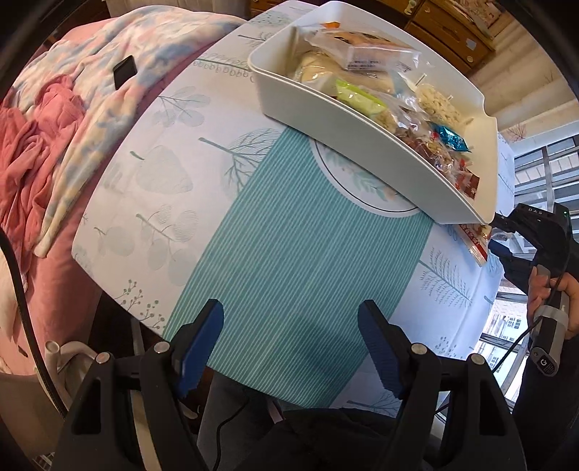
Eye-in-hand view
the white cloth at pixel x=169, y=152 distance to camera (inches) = 9
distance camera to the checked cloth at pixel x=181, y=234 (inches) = Not in frame.
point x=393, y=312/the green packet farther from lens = point x=393, y=312
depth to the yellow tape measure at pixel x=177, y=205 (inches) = No yellow tape measure in this image.
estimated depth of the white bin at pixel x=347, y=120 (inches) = 7
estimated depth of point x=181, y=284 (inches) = 9
